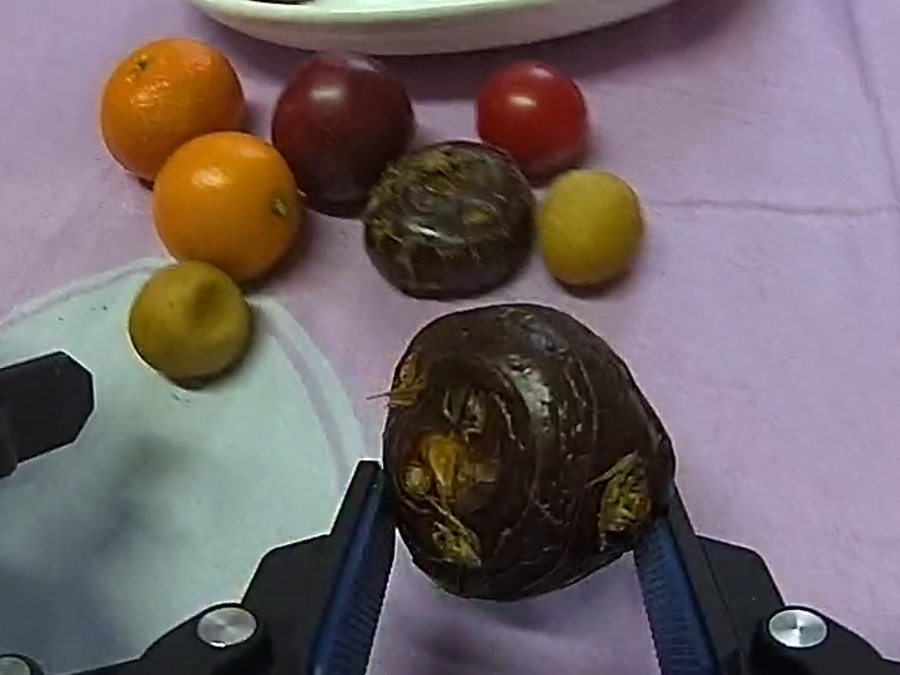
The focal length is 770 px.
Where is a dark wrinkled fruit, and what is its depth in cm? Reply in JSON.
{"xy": [527, 449], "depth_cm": 9.6}
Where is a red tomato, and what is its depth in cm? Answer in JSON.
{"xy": [527, 105], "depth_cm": 19.5}
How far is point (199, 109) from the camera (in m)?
0.203
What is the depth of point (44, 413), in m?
0.121
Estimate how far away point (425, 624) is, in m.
0.133
